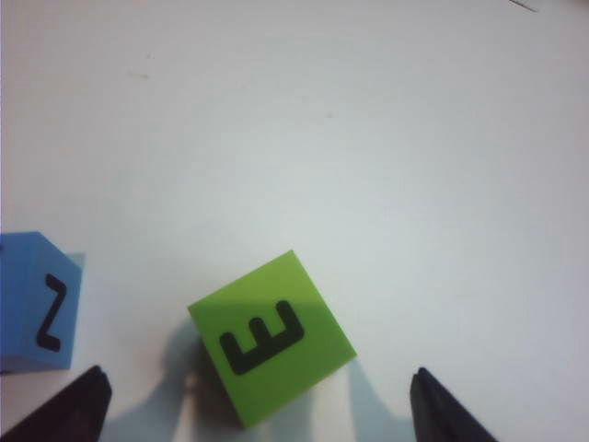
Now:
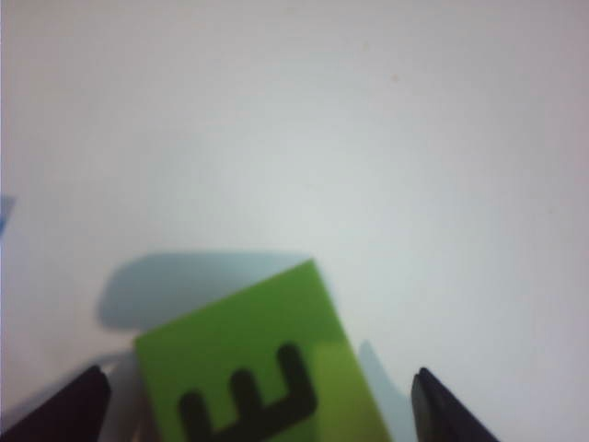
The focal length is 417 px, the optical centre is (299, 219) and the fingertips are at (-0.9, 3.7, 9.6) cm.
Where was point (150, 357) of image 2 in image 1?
[199, 315]
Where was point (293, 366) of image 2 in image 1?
[286, 313]
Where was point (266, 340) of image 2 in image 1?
[269, 299]
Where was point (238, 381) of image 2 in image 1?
[254, 324]
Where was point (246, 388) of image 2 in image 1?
[259, 328]
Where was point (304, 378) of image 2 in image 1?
[294, 319]
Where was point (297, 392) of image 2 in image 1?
[291, 327]
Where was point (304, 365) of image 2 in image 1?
[293, 311]
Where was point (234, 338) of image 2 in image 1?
[247, 301]
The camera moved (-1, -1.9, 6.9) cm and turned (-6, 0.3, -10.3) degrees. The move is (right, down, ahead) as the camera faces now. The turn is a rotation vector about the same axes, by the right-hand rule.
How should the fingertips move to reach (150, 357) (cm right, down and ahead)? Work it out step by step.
Same point in image 1: (199, 315)
Lens distortion: small
Without the rotation = (199, 315) rotated by (6, -0.3, 10.3) degrees = (187, 251)
Disparity in y = 251 - 357 = -106 px
Pixels from centre = 251 - 219 = 32 px
Depth = (focal length * move down - pixels from centre * move ahead) / disparity = (417 * (-1.9) - 32 * 6.9) / (-106) = (-792.3 - 220.8) / (-106) = -1013.1 / (-106) = 9.6 cm
Right of the camera = (x - centre x) * depth / focal length = (150 - 299) * 9.6 / 417 = -3.4 cm
Down from the camera = (y - centre y) * depth / focal length = (357 - 219) * 9.6 / 417 = 3.2 cm
From the fingertips = (right, down, depth) - fingertips = (-3.4, 3.2, 9.6) - (-0.9, 3.7, 9.6) = (-2.5, -0.5, 0.0) cm
Between the fingers? maybe
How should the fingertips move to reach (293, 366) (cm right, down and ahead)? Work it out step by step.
Same point in image 1: (286, 313)
Lens distortion: small
Without the rotation = (286, 313) rotated by (6, -0.3, 10.3) degrees = (272, 264)
Disparity in y = 264 - 366 = -102 px
Pixels from centre = 264 - 219 = 45 px
Depth = (focal length * move down - pixels from centre * move ahead) / disparity = (417 * (-1.9) - 45 * 6.9) / (-102) = (-792.3 - 310.5) / (-102) = -1102.8 / (-102) = 10.8 cm
Right of the camera = (x - centre x) * depth / focal length = (293 - 299) * 10.8 / 417 = -0.2 cm
Down from the camera = (y - centre y) * depth / focal length = (366 - 219) * 10.8 / 417 = 3.8 cm
From the fingertips = (right, down, depth) - fingertips = (-0.2, 3.8, 10.8) - (-0.9, 3.7, 9.6) = (0.7, 0.1, 1.2) cm
Between the fingers? maybe
